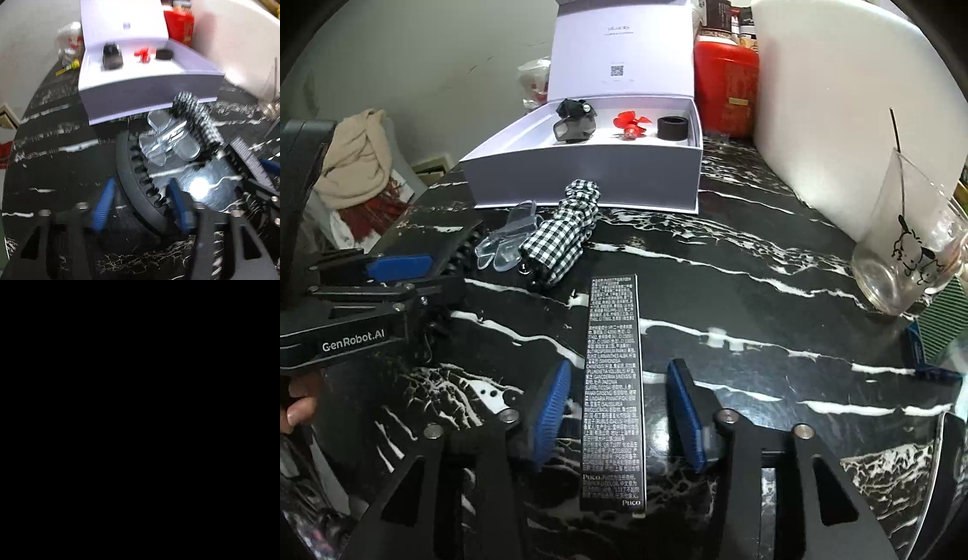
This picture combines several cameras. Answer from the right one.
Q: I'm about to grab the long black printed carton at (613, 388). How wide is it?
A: 1.0in
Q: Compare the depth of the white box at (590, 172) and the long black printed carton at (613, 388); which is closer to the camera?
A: The long black printed carton
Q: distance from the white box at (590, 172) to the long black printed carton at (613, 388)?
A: 6.4in
